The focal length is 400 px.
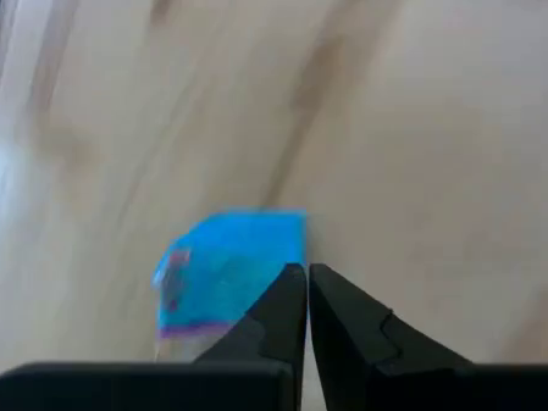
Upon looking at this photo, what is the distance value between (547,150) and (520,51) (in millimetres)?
34

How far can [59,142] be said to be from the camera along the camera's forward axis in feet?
0.57

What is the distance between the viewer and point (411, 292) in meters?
0.15

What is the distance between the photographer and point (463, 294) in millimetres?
145

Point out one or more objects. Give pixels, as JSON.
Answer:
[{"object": "blue candy", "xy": [231, 275]}]

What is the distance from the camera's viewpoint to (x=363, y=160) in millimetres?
145

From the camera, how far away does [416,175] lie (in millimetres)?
142

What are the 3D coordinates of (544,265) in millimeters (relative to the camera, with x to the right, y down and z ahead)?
(94, 21, 137)

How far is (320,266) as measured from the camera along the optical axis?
0.341 ft

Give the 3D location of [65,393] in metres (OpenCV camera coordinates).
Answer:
(-0.019, 0.017, 0.035)

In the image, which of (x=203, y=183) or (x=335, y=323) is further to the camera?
(x=203, y=183)

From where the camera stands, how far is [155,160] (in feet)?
0.54

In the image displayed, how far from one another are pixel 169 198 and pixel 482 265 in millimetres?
124

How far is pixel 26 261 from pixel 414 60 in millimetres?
191

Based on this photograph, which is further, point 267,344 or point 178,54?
point 178,54

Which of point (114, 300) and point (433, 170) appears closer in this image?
point (433, 170)

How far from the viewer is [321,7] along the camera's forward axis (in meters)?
0.14

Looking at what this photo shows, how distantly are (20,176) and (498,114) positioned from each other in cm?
19.9
